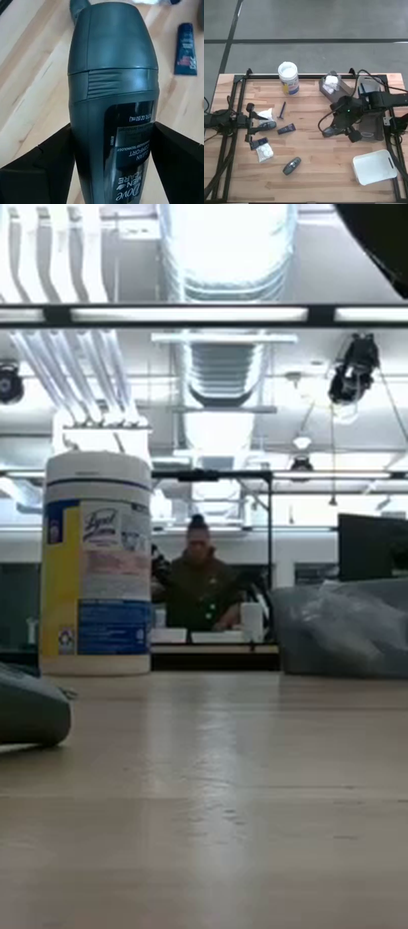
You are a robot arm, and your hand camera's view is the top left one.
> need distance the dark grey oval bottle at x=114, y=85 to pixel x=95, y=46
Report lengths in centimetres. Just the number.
1.9
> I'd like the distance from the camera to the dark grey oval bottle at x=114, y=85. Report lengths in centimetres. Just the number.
7.8
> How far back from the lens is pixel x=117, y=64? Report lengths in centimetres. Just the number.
7.8
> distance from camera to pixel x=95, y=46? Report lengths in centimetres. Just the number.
7.9
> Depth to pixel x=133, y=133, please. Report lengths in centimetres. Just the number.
8.3
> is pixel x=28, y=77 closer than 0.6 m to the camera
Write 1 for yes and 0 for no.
1
